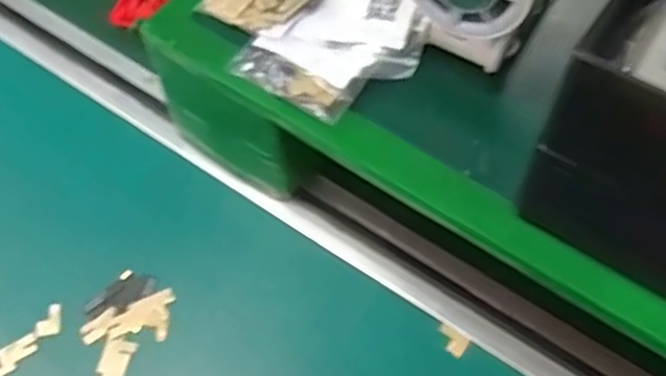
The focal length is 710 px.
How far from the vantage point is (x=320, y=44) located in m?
0.361

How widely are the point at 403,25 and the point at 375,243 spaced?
148 mm

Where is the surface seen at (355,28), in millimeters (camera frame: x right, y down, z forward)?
(11, -81, 360)

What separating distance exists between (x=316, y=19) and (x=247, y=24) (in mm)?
38

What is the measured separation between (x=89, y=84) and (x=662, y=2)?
384 millimetres

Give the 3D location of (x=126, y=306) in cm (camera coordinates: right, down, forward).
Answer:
(-12.0, 6.8, 41.7)

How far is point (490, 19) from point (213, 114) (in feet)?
0.564

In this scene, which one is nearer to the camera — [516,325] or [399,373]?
[516,325]

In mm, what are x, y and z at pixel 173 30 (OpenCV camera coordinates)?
(-86, -85, 383)

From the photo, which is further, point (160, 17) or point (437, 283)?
point (437, 283)

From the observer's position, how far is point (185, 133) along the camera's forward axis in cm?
46.2

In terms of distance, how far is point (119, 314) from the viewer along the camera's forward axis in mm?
414

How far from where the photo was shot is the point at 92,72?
1.716ft

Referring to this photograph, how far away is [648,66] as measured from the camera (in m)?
0.279

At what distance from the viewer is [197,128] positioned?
447mm

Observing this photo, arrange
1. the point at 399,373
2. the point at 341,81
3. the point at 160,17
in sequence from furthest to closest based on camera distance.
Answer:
the point at 399,373
the point at 160,17
the point at 341,81

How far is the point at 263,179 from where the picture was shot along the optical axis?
17.04 inches

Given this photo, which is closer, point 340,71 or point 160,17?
point 340,71

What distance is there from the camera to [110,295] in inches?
16.49

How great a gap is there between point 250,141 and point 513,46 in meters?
0.153

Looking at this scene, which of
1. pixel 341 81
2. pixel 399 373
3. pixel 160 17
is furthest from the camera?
pixel 399 373

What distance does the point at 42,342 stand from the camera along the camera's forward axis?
0.410 metres

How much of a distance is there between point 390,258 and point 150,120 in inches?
7.39
